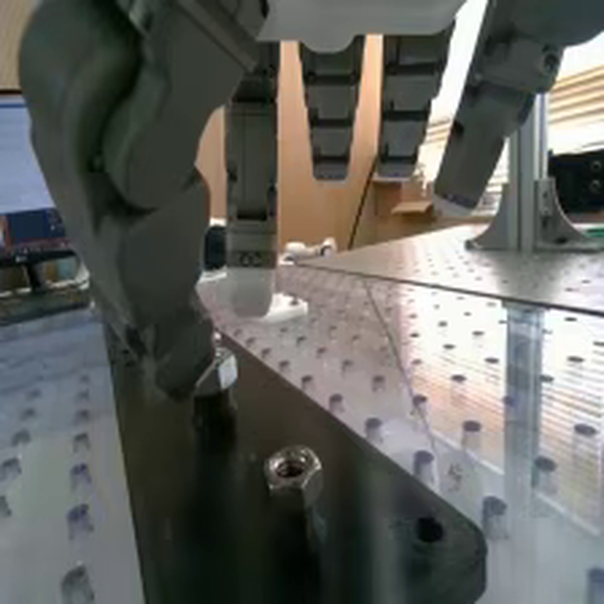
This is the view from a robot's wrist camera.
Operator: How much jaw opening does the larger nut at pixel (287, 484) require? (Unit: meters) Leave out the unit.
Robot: 0.012
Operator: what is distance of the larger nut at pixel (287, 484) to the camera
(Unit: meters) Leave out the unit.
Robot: 0.080
